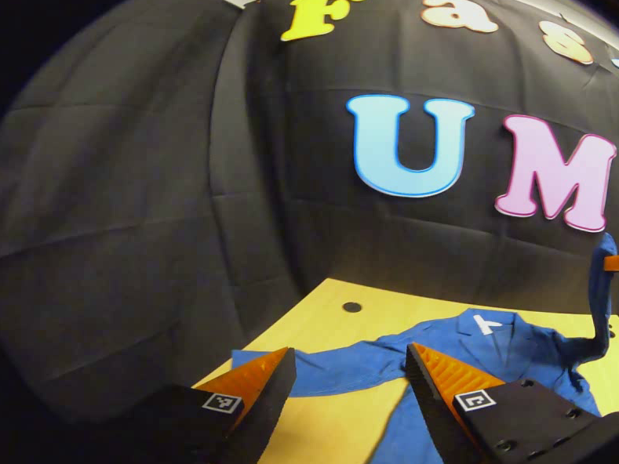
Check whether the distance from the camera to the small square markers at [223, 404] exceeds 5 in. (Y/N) N
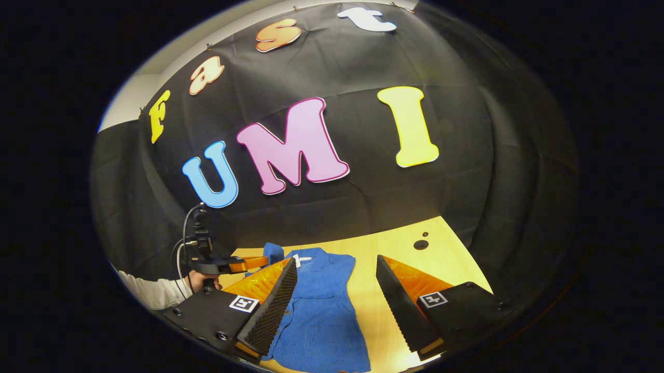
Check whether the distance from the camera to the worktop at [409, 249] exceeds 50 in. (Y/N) N
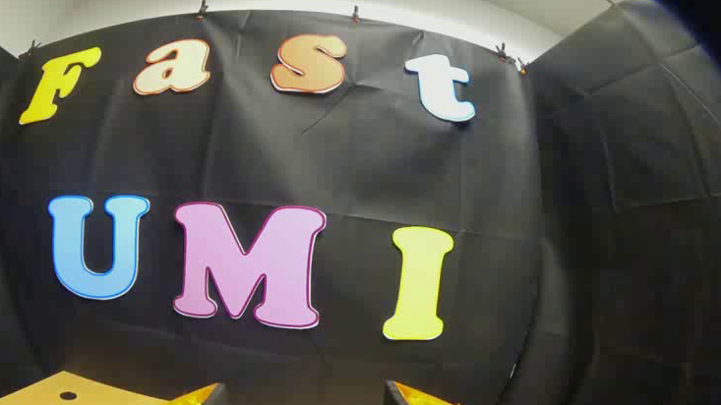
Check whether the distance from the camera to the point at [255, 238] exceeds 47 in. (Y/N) N
